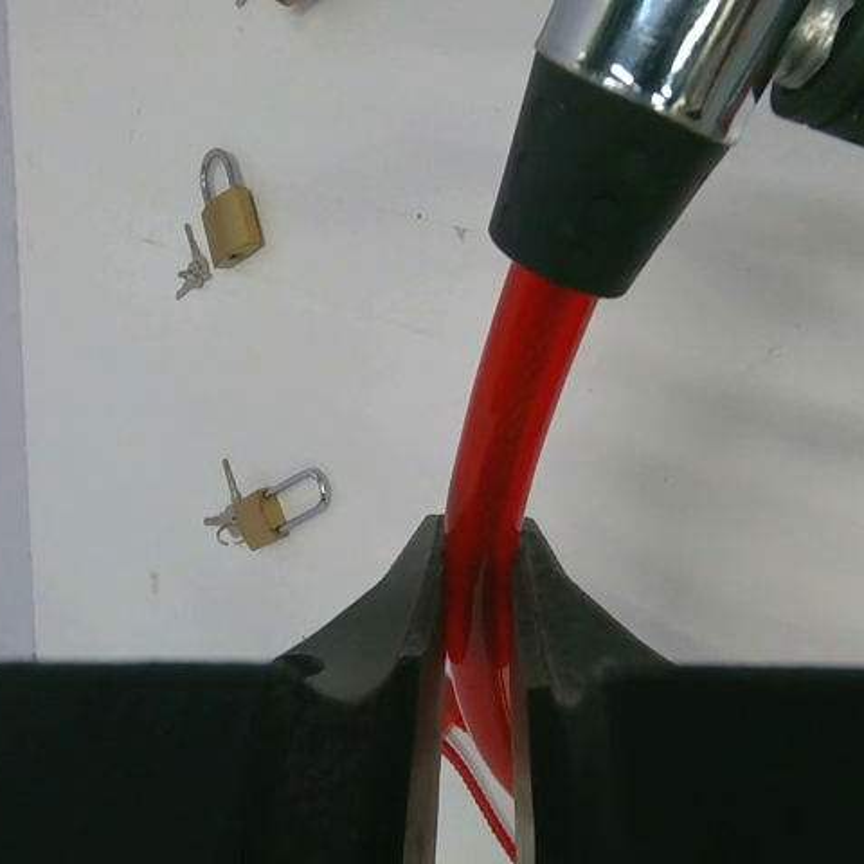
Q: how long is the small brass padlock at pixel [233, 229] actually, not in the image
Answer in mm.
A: A ruler laid along the small brass padlock at pixel [233, 229] would read about 64 mm.
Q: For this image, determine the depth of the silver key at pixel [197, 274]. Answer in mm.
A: Measured from the camera, the silver key at pixel [197, 274] is 398 mm away.
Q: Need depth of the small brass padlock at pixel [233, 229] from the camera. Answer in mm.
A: Seen from the camera, the small brass padlock at pixel [233, 229] lies at a depth of 358 mm.
